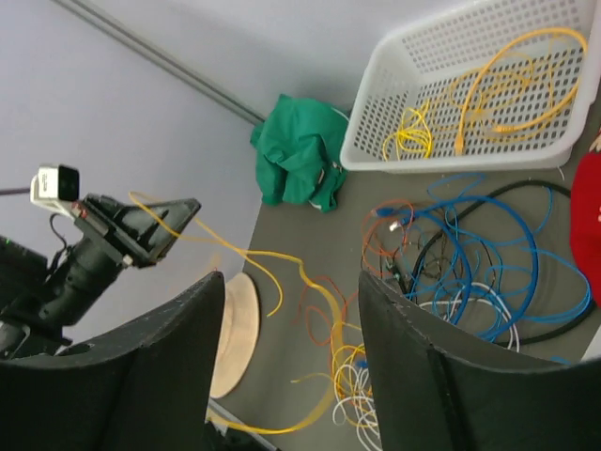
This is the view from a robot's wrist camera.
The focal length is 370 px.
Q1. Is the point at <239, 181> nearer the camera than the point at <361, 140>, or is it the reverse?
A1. the point at <361, 140>

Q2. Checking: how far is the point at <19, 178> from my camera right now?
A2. 70.2cm

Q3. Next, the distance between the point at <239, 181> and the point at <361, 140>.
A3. 46.5cm

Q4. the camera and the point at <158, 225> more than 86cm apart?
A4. nope

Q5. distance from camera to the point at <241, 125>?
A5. 102.0cm

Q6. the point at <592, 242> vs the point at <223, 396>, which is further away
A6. the point at <223, 396>

